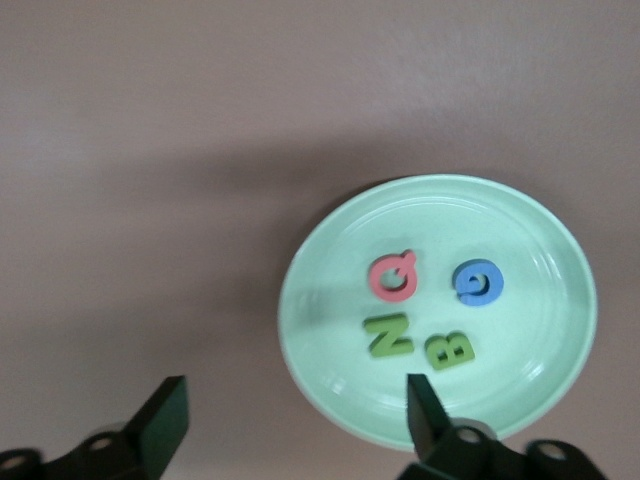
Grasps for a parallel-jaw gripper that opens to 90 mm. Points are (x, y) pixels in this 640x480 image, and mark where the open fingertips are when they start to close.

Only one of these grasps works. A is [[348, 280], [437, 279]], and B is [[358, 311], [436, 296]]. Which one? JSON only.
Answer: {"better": "A", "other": "slips"}

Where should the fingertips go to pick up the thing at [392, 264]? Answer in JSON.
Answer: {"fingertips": [[352, 281], [433, 269]]}

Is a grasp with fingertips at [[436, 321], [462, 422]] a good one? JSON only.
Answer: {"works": true}

